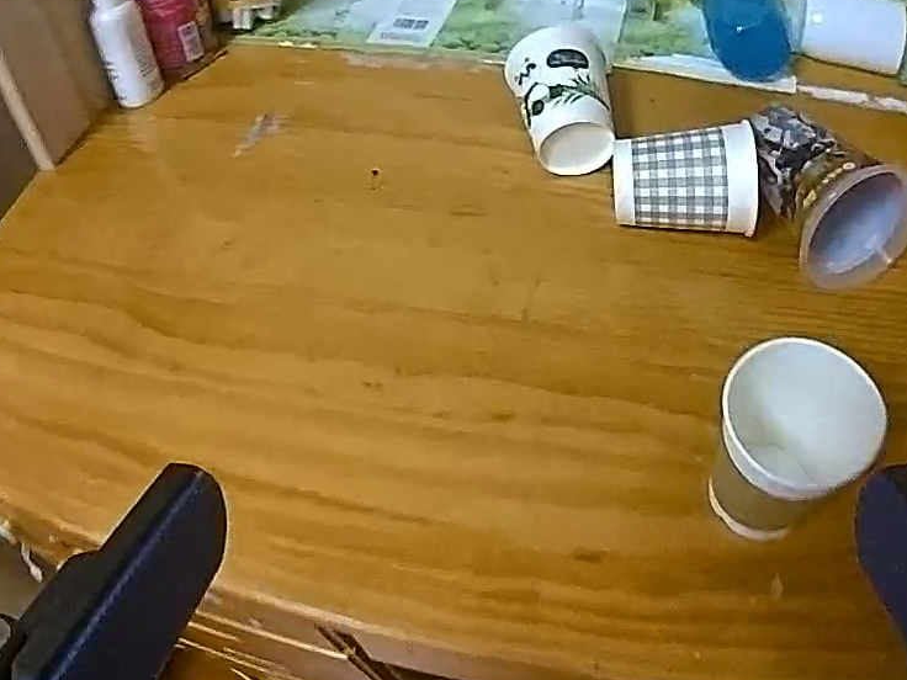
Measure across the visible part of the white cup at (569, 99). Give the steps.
Physical size ≈ 7.4 cm
Edges: (523, 117), (608, 84)
Apparent size = √((608 - 523)² + (117 - 84)²) = 91 px
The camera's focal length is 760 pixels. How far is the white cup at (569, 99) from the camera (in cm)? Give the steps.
Distance from the camera = focal length × physical size / apparent size = 760 × 7.4 / 91 = 61.8 cm
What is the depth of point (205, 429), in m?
0.438
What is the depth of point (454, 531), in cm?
39.9
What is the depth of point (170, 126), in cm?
64.4
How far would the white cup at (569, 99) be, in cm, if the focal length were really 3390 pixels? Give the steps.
Distance from the camera = focal length × physical size / apparent size = 3390 × 7.4 / 91 = 275.7 cm
